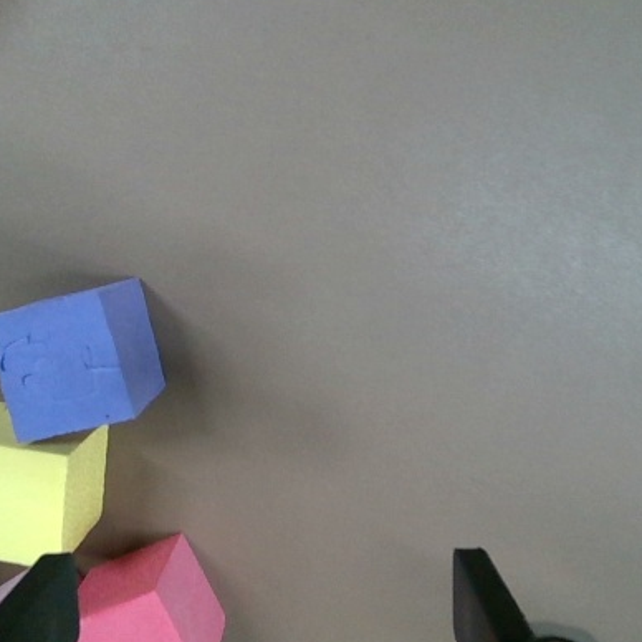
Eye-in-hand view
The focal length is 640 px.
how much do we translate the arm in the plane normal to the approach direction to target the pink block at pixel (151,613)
Left: 64 millimetres, down: 97 millimetres.
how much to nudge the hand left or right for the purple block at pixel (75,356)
Left: 94 millimetres.
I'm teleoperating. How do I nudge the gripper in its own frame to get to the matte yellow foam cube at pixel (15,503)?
Left: 127 millimetres, down: 41 millimetres, forward: 137 millimetres.
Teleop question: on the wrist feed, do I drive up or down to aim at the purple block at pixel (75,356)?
Up.
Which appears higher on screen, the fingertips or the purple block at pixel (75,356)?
The purple block at pixel (75,356).
